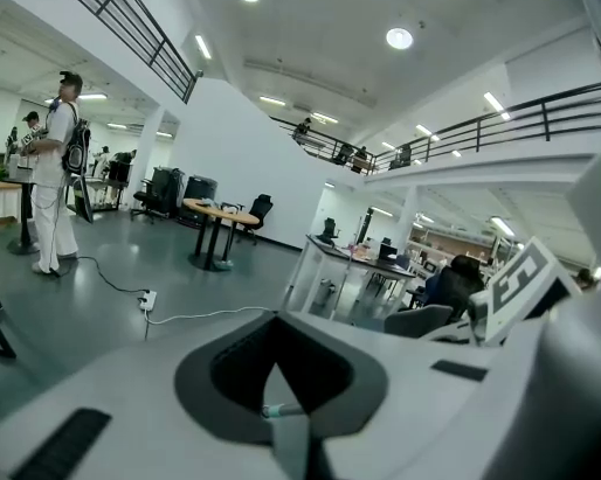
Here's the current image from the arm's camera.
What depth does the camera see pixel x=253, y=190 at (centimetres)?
407.4 centimetres
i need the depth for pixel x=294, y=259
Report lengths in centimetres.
374.5 centimetres
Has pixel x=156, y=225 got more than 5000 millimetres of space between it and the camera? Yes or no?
no
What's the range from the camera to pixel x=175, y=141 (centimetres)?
322.3 centimetres
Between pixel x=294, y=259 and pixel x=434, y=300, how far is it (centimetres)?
258.7 centimetres
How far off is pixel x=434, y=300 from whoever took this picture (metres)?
1.920 metres
